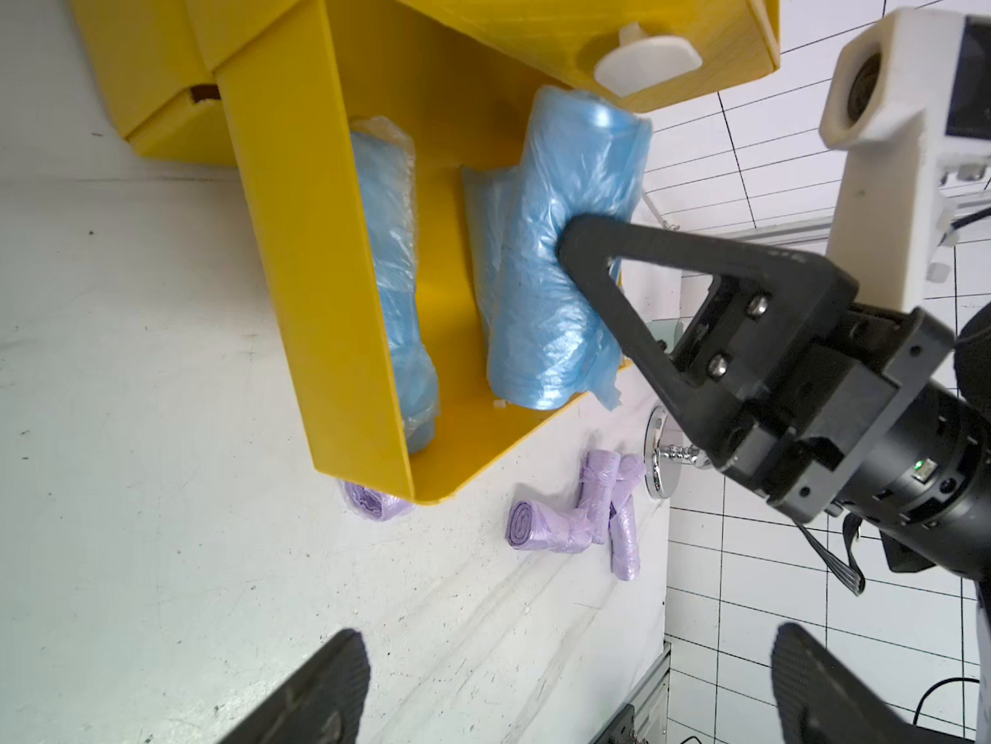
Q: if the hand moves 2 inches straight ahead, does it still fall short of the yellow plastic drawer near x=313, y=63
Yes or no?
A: Yes.
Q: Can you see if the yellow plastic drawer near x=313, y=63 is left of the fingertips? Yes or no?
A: Yes.
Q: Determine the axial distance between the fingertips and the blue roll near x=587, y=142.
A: 93 millimeters.
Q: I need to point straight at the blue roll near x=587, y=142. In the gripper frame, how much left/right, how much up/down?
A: 9 millimeters right, 91 millimeters up.
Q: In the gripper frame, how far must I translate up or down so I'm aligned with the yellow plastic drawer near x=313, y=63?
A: 108 millimeters up.
